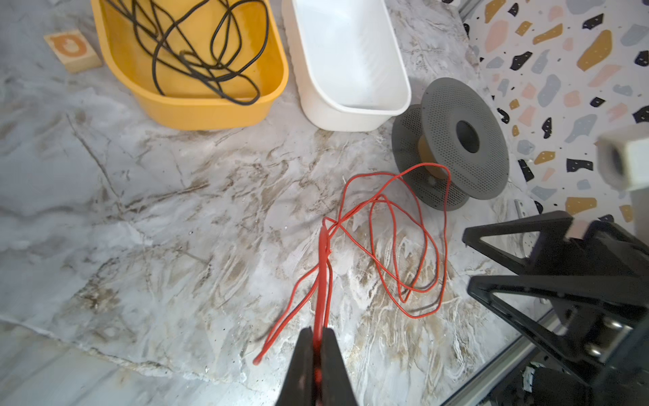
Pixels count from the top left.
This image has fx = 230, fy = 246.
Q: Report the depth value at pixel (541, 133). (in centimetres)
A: 55.0 cm
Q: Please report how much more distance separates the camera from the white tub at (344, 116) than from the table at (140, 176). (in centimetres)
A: 5.7 cm
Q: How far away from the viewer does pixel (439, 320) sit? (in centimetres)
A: 34.2 cm
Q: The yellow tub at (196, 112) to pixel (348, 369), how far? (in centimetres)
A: 31.1 cm
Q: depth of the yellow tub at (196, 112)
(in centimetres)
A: 22.1 cm
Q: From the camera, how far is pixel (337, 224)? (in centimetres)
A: 30.8 cm
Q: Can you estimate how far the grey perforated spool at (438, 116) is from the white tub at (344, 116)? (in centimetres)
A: 16.0 cm
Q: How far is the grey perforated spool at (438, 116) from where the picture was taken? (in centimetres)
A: 34.4 cm
